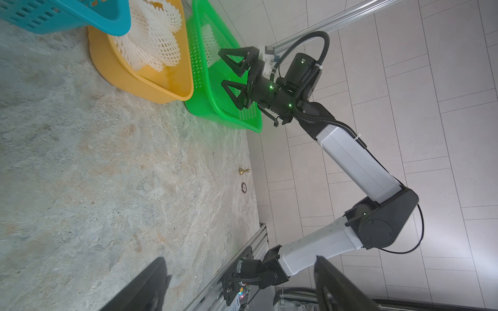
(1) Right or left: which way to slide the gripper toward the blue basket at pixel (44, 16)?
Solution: Left.
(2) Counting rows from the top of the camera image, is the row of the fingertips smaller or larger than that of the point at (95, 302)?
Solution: Smaller.
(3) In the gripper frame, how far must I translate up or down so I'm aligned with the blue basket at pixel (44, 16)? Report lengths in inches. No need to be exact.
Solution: 5 in up.
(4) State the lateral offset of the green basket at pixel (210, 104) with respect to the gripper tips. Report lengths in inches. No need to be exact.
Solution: 3 in to the left.
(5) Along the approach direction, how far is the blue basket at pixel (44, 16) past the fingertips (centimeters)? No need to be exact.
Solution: About 14 cm.
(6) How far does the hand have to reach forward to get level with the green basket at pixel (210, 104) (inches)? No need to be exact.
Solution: About 13 in.
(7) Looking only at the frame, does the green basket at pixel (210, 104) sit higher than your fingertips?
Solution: Yes.
